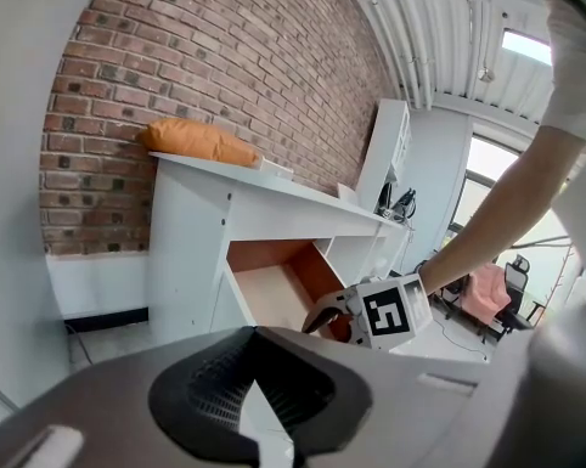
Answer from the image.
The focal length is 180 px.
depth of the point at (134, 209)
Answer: ~19.7in
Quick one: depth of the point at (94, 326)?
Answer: ~17.3in
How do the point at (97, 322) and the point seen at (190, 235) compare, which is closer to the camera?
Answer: The point seen at (190, 235)
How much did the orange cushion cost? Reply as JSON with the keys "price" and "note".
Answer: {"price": null, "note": "The photo does not show what the cushion cost."}
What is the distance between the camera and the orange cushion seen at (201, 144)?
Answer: ~18.5in
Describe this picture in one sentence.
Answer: A wide-angle view from a gripper shows a white cabinet with an open drawer against a brick wall, an orange cushion on top, and a person's arm reaching in from the right with a marker-covered device at the hand.
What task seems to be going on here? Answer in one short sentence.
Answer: Someone seems to be opening or closing a drawer.
